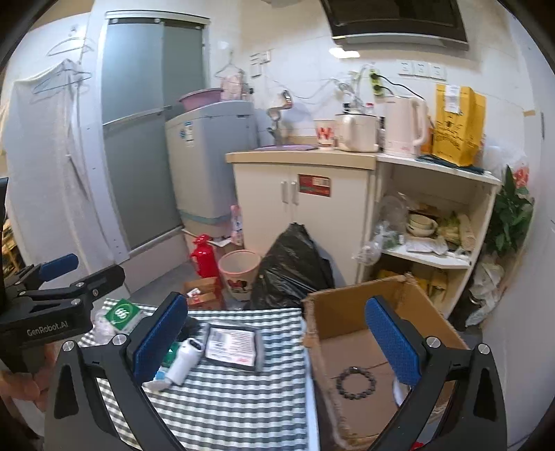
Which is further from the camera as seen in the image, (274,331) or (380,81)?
(380,81)

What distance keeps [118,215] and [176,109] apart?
849 mm

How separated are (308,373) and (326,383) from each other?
10.6 cm

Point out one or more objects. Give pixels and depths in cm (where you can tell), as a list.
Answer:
- cardboard box (350, 305): 39.2 cm
- bead bracelet (356, 382)

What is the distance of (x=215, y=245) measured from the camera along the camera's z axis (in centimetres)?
125.8

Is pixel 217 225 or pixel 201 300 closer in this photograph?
pixel 201 300

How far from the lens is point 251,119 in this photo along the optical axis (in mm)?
1208

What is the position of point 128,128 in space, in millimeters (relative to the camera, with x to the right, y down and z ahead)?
(-959, -673, 1008)

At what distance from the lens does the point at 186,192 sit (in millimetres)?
1252

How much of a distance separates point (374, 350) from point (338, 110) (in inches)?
44.45

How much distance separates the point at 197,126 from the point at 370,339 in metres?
1.148

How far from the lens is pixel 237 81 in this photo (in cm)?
124.7

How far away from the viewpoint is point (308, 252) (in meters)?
0.852

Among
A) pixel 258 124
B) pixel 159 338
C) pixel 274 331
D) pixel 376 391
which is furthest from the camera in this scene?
pixel 258 124

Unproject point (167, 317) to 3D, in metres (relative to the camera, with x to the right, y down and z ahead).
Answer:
(-0.051, 0.040, 0.085)

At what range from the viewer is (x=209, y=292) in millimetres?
933

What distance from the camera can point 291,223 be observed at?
991 mm

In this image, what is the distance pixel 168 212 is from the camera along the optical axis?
1.411 meters
